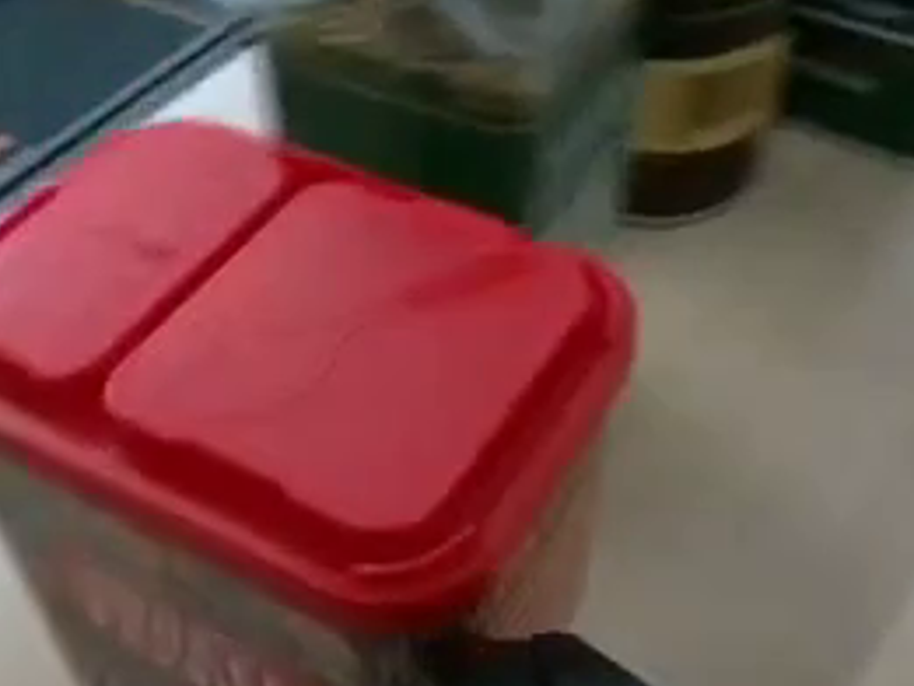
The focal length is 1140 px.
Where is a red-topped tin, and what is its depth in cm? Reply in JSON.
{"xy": [253, 351], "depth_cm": 10.1}
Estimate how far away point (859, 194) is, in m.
0.241
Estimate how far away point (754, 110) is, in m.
0.227
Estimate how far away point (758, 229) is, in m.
0.235
